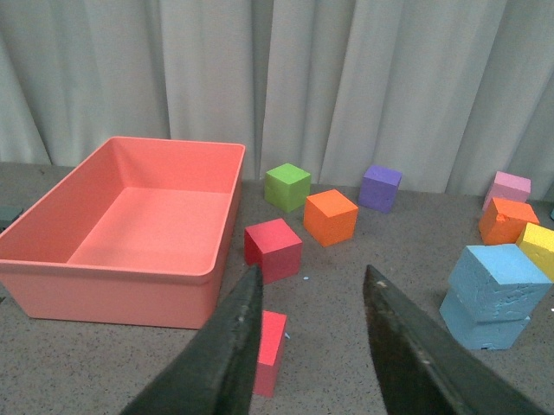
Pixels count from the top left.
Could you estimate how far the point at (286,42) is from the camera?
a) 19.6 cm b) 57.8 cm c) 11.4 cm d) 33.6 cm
b
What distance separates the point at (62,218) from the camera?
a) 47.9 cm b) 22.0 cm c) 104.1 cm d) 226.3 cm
a
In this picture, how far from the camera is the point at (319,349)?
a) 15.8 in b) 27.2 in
a
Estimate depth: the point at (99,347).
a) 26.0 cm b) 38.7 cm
b
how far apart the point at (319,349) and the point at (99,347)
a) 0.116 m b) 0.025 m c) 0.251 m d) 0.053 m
c
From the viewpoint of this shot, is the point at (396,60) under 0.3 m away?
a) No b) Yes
a
